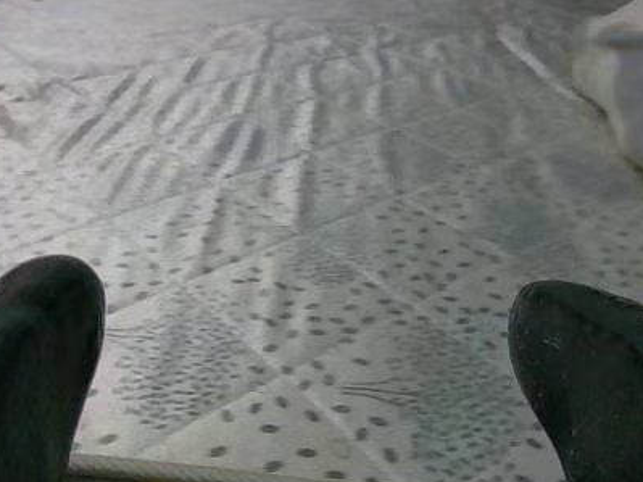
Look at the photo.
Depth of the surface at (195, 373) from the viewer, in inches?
Around 13.7 in
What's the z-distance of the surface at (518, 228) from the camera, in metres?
Around 0.501 m
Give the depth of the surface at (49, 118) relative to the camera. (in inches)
Around 24.6 in
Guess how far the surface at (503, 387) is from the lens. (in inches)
Around 14.1 in
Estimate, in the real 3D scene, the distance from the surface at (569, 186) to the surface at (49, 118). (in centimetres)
Around 48.3 cm
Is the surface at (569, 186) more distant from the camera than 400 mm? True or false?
True
